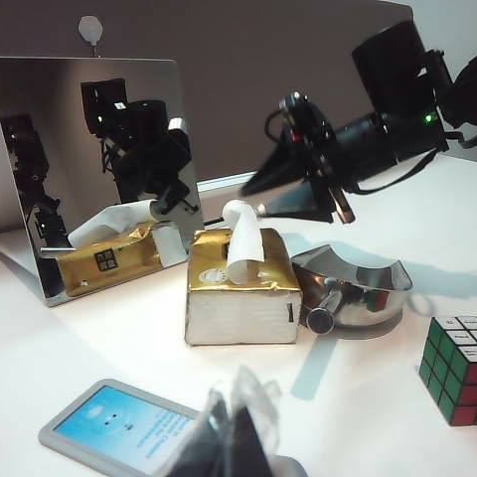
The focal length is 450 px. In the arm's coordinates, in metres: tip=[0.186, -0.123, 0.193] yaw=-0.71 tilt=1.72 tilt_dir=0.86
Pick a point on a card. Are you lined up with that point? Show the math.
Card: at (120, 426)
Going straight down, the gripper lands: below the picture
Offset right in the picture ~ -0.097 m
Offset up in the picture ~ 0.168 m
Picture right, in the arm's axes = (cos(yaw), sin(yaw)) = (cos(-0.71), sin(-0.71)) = (0.758, -0.652)
Picture up, in the arm's axes = (-sin(yaw), cos(yaw)) = (0.652, 0.758)
Move = offset right * picture right + offset up * picture up = -0.097 * (0.758, -0.652) + 0.168 * (0.652, 0.758) = (0.036, 0.191) m
Goal = tip + move = (0.186, -0.123) + (0.036, 0.191) = (0.222, 0.068) m
Length of the move = sqrt(0.036**2 + 0.191**2) = 0.194 m
Lined up (within 0.02 m)? 0.194 >= 0.02, so no
